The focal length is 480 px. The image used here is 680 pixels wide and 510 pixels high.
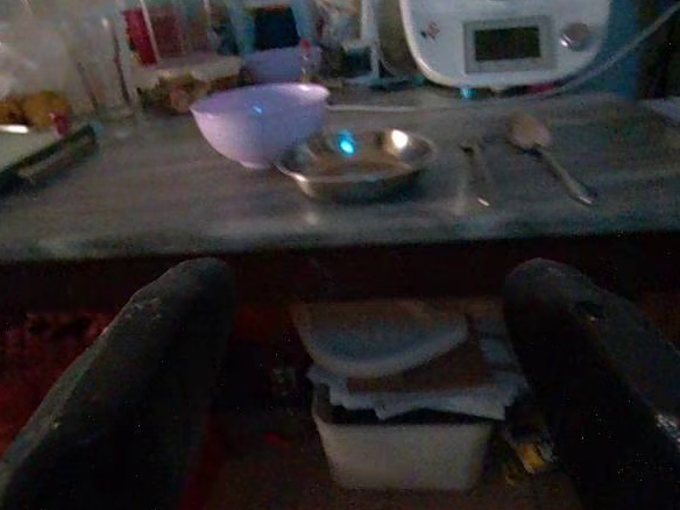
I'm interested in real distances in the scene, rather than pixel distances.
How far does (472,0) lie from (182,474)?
0.72 m

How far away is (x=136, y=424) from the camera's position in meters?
0.06

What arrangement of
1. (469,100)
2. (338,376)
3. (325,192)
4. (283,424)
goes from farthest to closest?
(283,424) > (338,376) > (469,100) > (325,192)

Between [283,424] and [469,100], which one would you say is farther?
[283,424]

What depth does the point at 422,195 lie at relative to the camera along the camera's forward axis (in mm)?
379

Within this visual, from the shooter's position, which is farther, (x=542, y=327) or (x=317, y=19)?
(x=317, y=19)

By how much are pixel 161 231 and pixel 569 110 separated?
0.47 metres

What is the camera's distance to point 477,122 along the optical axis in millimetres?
532

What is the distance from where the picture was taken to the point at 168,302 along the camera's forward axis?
0.243 feet

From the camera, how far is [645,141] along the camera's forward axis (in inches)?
17.47

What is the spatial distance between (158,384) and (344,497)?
2.966 feet

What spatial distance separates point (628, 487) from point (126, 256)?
0.35 m

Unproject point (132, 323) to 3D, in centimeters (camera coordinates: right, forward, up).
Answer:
(-3.0, 6.8, -1.0)

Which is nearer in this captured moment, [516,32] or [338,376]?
[516,32]

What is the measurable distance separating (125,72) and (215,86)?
14.4cm

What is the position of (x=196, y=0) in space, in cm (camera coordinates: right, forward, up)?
(-23.8, 78.4, 42.1)

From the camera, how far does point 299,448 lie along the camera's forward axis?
0.95 meters

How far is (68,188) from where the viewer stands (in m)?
0.46

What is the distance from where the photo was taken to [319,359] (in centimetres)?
79.5

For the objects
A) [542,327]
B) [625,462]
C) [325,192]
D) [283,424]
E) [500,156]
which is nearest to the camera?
[625,462]

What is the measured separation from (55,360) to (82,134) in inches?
11.20

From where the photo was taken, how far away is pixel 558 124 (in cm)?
51.2

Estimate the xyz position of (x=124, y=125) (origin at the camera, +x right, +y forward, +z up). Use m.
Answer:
(-0.286, 0.629, 0.172)
